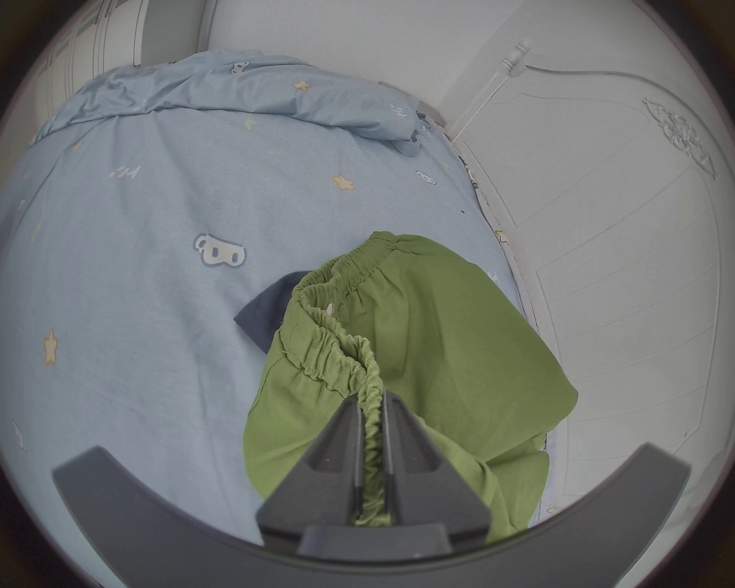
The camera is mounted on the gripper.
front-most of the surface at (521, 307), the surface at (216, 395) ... surface at (216, 395)
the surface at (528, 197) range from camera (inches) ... 15.1
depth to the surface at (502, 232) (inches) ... 16.8
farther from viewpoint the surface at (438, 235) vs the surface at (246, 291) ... surface at (438, 235)
